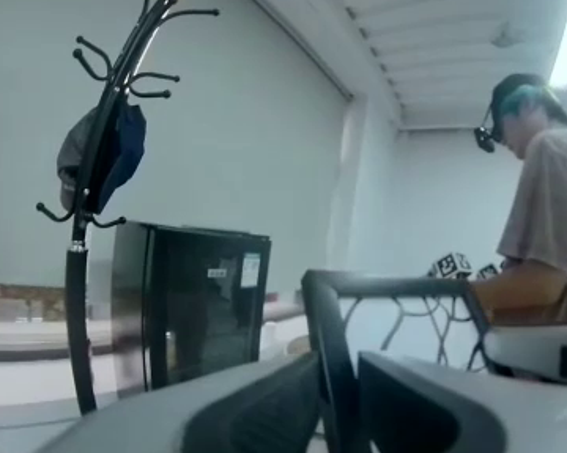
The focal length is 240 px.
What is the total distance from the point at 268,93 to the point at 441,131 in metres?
2.172

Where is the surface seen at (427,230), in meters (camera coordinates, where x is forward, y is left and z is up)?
(2.318, -1.579, -0.036)

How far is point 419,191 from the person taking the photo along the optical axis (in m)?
2.426

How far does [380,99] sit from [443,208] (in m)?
1.353

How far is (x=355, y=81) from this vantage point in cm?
190.1

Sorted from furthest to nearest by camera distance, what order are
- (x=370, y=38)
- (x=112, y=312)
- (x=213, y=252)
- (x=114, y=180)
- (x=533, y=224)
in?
(x=370, y=38) → (x=112, y=312) → (x=213, y=252) → (x=114, y=180) → (x=533, y=224)

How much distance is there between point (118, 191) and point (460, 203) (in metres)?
2.837

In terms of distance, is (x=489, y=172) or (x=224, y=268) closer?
(x=224, y=268)

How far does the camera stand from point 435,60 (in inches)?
62.41

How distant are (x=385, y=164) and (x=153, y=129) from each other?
2.204 meters

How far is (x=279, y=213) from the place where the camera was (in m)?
1.586

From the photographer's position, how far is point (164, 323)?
535 millimetres

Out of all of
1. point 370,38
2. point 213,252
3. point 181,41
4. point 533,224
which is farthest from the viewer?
point 370,38

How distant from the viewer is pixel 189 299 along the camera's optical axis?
0.583m

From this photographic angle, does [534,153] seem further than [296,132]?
No

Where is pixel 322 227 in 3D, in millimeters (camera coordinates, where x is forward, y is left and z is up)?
(1959, -319, -5)

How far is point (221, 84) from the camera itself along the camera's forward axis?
1.175 m

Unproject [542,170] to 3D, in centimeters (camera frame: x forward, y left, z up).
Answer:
(28.3, -47.9, 11.4)

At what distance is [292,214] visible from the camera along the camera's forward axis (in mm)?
1679

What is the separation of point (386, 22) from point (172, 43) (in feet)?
5.100

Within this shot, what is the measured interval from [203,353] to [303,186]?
1.348m

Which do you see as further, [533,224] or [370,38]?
[370,38]

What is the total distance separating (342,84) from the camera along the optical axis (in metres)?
1.956
